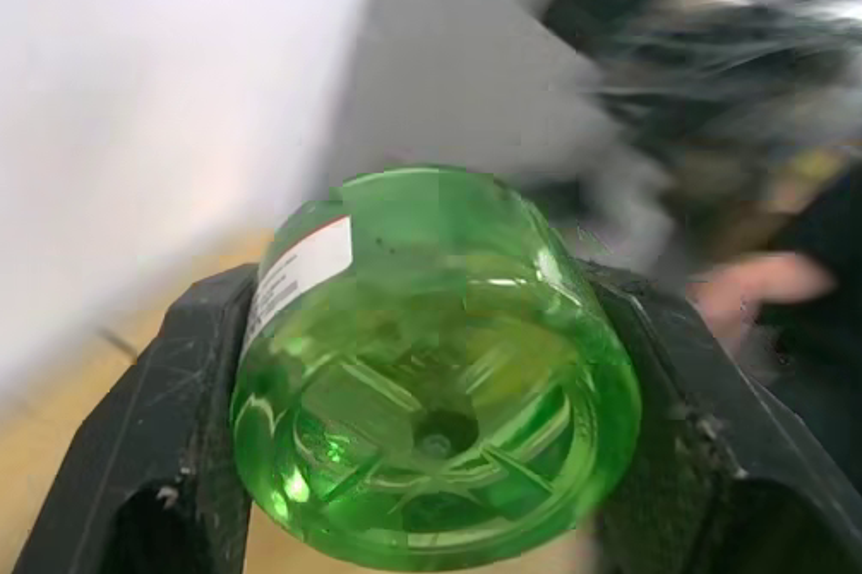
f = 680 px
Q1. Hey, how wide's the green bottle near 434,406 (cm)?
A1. 4.2

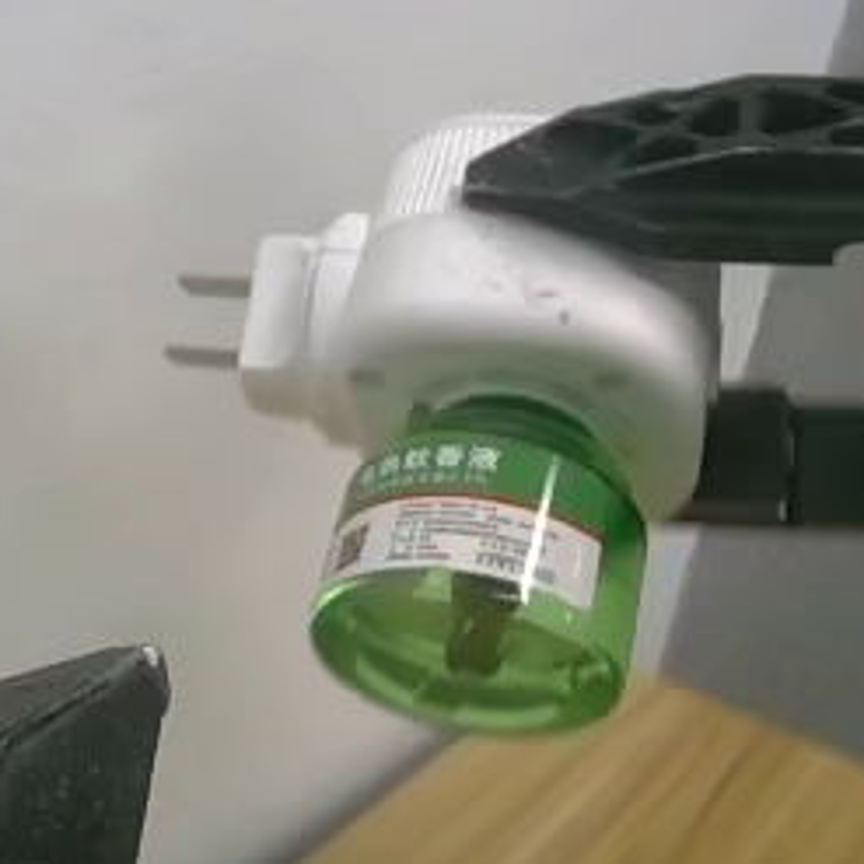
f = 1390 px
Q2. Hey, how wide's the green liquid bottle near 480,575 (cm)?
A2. 3.7

